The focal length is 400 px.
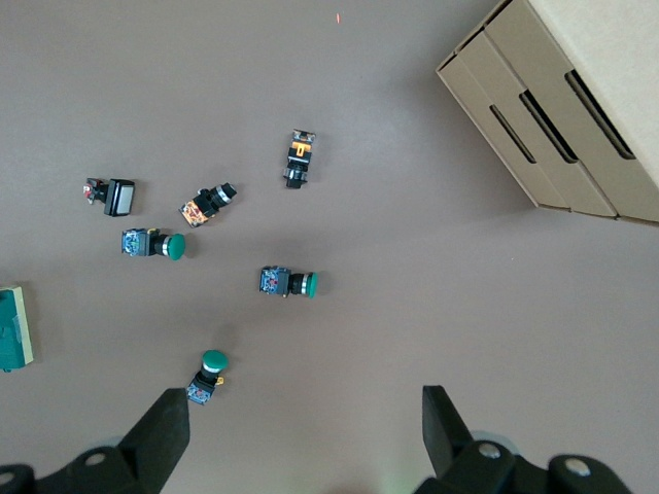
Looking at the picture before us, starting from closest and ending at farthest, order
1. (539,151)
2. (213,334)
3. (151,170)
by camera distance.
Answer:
1. (539,151)
2. (151,170)
3. (213,334)

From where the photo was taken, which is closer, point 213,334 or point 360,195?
point 360,195

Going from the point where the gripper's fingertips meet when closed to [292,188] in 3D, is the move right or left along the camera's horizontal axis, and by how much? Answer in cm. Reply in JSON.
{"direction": "left", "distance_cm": 4.4}

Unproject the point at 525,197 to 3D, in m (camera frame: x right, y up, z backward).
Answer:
(0.276, 0.074, -0.565)

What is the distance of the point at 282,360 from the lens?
2.014 ft

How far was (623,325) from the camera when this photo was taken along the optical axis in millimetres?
601

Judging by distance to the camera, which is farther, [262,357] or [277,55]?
[262,357]

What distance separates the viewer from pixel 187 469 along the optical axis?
650mm

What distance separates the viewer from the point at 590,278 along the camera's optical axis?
23.13 inches

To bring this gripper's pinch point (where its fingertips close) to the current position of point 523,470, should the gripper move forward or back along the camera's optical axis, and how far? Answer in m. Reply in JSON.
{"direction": "back", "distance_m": 0.062}

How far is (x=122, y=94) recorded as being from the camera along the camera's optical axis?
0.540 metres

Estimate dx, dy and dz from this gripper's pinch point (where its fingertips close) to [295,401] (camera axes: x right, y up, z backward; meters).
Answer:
(-0.048, -0.182, -0.463)

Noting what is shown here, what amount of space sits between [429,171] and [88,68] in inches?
19.19

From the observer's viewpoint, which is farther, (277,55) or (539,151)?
(277,55)

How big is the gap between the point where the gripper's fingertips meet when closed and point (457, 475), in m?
0.081

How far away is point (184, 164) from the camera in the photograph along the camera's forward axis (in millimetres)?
557

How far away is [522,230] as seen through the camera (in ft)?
1.884

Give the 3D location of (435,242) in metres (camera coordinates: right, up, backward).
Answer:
(0.149, 0.009, -0.578)

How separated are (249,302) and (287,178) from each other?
19.4 centimetres

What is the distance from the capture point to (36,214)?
1.872ft

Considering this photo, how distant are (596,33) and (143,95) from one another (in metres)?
0.519

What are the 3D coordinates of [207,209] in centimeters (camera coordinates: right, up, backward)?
(-16.9, 5.3, -54.1)

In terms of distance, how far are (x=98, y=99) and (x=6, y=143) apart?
147mm

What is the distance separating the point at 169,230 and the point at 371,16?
403mm

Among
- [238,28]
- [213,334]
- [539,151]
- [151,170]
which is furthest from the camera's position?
[213,334]

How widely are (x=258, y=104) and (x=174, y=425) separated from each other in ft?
1.583

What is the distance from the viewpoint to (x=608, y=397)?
0.624 meters
